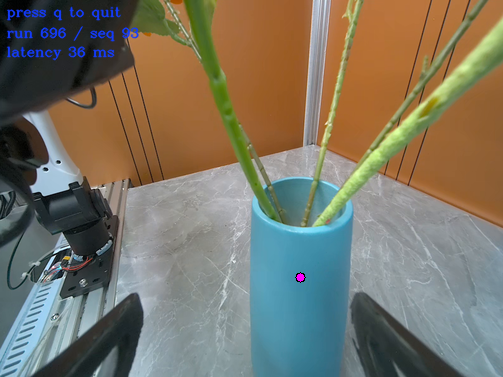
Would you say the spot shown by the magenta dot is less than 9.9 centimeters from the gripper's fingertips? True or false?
True
